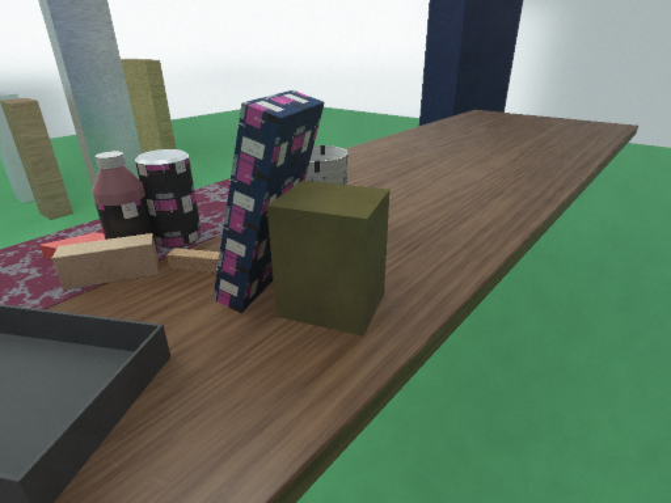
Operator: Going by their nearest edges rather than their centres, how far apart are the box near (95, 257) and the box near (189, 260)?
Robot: about 0.012 m
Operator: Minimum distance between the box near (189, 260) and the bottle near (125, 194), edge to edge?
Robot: about 0.038 m
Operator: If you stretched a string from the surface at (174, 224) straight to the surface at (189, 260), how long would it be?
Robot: about 0.073 m
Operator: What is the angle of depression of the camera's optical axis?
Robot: about 27 deg
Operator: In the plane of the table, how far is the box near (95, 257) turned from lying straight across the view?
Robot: about 20 deg
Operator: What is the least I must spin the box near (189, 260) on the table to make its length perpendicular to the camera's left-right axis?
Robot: about 79 deg
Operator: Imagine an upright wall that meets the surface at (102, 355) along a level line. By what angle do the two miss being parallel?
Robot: about 90 deg
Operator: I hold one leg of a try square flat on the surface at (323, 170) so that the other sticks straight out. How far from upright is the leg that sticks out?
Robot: about 89 deg
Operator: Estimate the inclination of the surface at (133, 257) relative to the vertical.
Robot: about 0 deg
